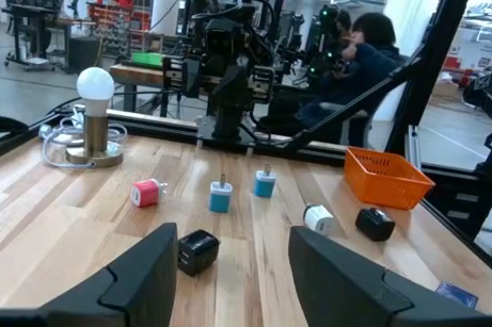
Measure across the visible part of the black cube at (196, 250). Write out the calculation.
Physical size ≈ 4.4 cm
Edges: (189, 235), (206, 269)
Size in pixels = √((206 - 189)² + (269 - 235)²) = 38 px
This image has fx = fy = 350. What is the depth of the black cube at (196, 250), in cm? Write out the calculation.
Depth = focal length × physical size / size in pixels = 350 × 4.4 / 38 = 40.5 cm
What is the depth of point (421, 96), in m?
0.763
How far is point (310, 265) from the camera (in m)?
0.092
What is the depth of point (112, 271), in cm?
7.3
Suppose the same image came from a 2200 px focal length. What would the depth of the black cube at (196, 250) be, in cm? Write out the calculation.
Depth = focal length × physical size / size in pixels = 2200 × 4.4 / 38 = 254.7 cm
